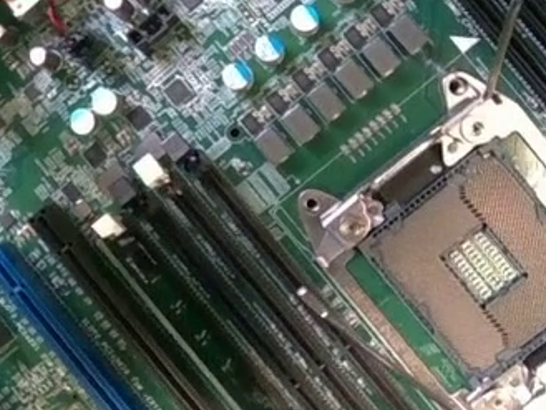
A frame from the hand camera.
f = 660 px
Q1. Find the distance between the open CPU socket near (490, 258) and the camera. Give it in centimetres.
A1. 20.6 centimetres

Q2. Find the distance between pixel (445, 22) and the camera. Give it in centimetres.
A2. 20.0 centimetres

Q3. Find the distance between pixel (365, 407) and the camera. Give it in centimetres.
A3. 20.7 centimetres

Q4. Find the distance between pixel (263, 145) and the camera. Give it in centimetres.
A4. 19.9 centimetres

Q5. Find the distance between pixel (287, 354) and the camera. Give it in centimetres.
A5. 21.0 centimetres

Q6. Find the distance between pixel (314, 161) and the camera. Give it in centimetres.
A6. 20.5 centimetres

